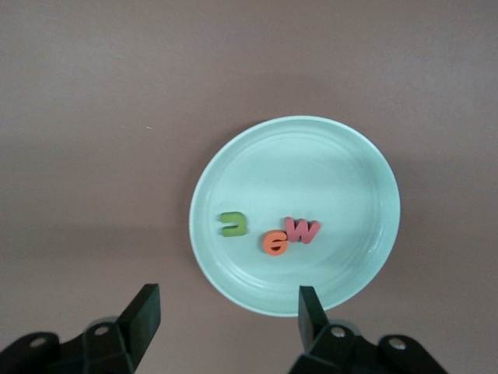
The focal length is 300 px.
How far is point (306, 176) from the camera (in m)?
0.293
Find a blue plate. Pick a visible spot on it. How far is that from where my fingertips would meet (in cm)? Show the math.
Where the fingertips would meet: at (231, 298), depth: about 16.4 cm
Blue plate: at (306, 167), depth: about 29.0 cm
Ahead = object depth - fingertip depth = 29.0 - 16.4 = 12.6 cm
Right of the fingertips: about 6.5 cm
Down from the fingertips: about -7.9 cm
Distance = sqrt(ahead^2 + right^2 + down^2) = sqrt(12.6^2 + 6.5^2 + (-7.9)^2) = 16.2 cm
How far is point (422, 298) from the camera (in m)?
0.341
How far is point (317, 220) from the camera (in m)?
0.305
